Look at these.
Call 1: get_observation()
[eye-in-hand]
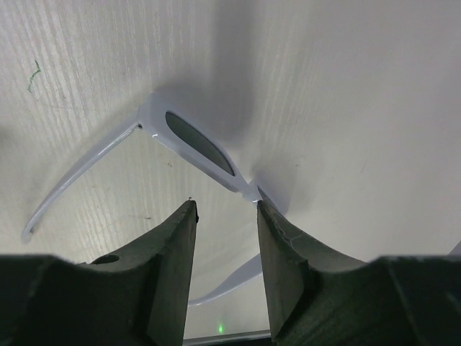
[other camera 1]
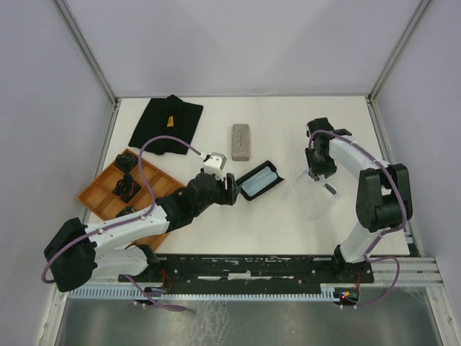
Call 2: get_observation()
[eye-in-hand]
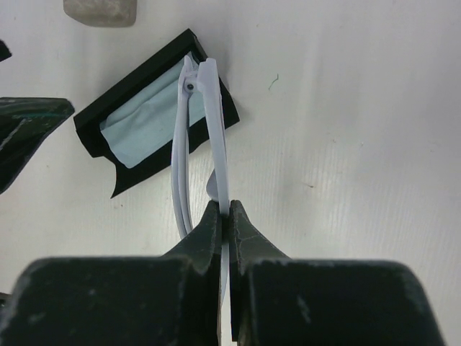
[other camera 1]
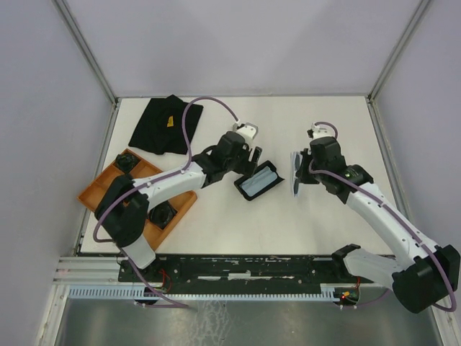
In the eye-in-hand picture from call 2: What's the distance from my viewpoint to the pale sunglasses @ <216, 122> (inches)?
3.7
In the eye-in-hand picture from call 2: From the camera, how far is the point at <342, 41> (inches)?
10.4
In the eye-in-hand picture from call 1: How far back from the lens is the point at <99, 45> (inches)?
5.3
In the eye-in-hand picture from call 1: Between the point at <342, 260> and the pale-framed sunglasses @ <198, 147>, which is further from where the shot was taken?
pale-framed sunglasses @ <198, 147>
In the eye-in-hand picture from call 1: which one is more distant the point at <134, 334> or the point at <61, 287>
point at <134, 334>
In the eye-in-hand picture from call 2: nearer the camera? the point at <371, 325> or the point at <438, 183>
point at <371, 325>
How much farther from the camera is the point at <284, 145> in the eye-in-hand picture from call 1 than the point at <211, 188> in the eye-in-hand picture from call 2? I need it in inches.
2.2
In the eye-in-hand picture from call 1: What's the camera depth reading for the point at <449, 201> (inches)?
9.9
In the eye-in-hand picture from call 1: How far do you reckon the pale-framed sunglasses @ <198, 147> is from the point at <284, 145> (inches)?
2.7
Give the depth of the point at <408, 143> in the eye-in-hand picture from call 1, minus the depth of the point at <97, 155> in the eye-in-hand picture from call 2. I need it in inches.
-4.3
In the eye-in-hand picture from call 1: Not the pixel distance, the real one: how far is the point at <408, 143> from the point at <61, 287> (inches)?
9.0
